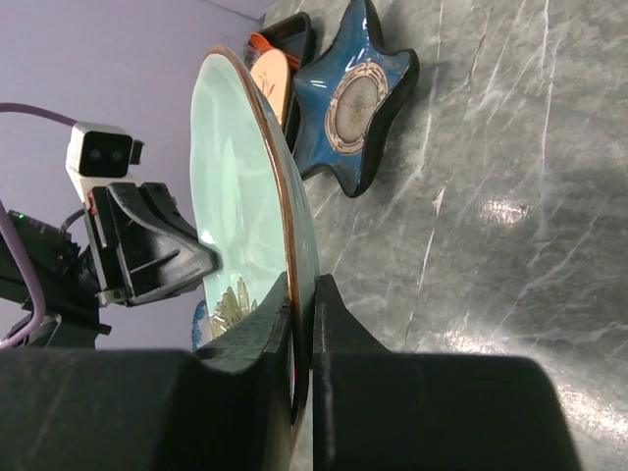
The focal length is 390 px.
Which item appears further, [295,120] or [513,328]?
[295,120]

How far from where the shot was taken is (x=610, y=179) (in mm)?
231

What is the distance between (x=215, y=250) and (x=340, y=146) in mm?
234

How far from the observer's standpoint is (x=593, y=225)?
0.775ft

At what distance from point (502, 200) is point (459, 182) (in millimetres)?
44

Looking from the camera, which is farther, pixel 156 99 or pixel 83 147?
pixel 156 99

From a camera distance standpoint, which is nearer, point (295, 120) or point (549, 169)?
point (549, 169)

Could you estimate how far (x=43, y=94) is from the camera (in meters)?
0.609

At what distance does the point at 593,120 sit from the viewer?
0.794ft

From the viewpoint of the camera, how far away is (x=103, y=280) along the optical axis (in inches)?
11.87

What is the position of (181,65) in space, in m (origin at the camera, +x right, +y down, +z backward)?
(-0.257, -0.308, -0.701)

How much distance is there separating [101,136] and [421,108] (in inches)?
11.23

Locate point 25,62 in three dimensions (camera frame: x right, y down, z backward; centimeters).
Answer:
(-45.8, -26.4, -58.9)

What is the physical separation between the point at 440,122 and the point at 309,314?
283mm

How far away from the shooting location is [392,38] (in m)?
0.407

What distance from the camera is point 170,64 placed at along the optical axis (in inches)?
27.25

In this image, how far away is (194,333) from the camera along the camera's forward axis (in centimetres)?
70.2

